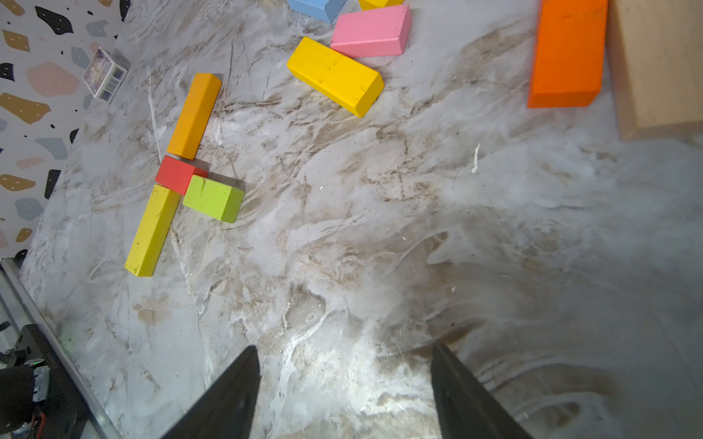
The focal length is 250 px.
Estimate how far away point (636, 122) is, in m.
0.12
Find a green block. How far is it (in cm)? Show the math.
Pixel: (213, 198)
Endpoints: (207, 214), (219, 182)
Size in the image = √((219 − 207)² + (214 − 182)²) = 34 px
Physical size ≈ 2.9 cm
Distance = focal length × physical size / size in the image = 250 × 2.9 / 34 = 21.3 cm
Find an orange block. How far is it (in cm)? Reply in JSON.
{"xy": [569, 46], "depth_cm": 13.3}
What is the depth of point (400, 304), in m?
0.16
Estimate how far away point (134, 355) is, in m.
0.25
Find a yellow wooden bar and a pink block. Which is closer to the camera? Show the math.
Yellow wooden bar: at (162, 205), depth ≈ 25.7 cm
Pink block: at (372, 32), depth ≈ 18.8 cm
Compare the depths: 18.8 < 25.7
Closer: pink block
